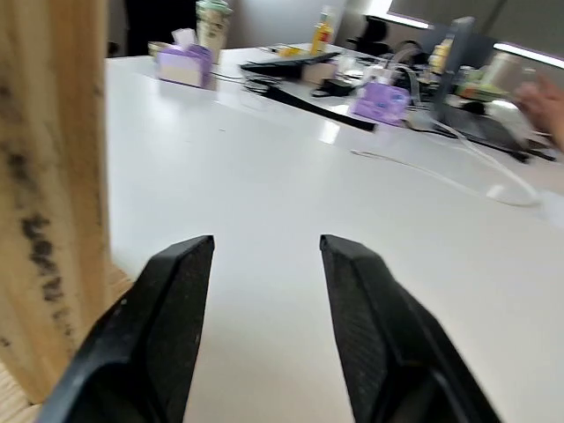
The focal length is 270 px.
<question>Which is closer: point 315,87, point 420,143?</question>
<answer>Point 420,143</answer>
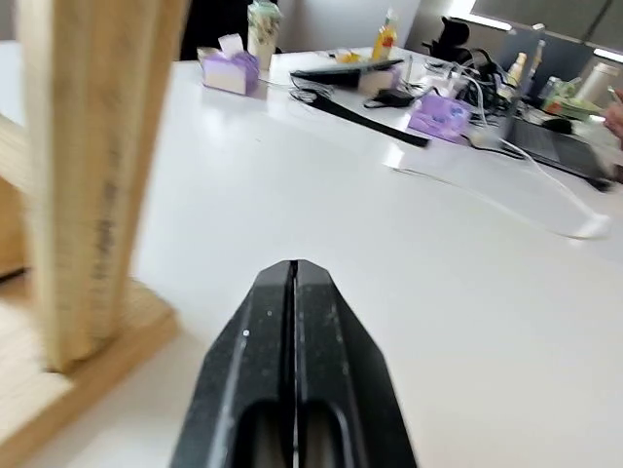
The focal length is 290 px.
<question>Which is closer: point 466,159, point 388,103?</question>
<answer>Point 466,159</answer>
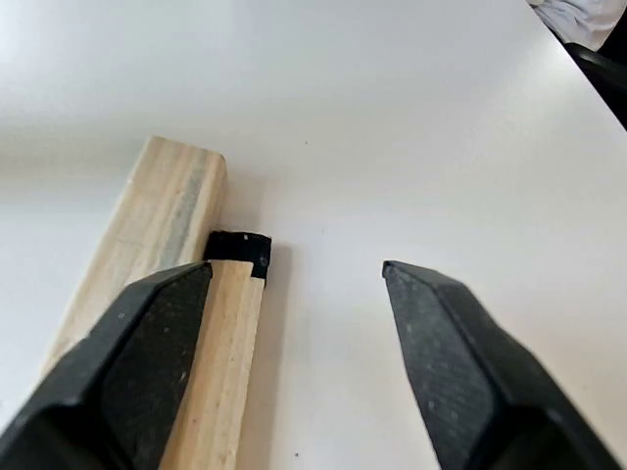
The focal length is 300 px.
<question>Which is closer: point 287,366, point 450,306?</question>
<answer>Point 450,306</answer>
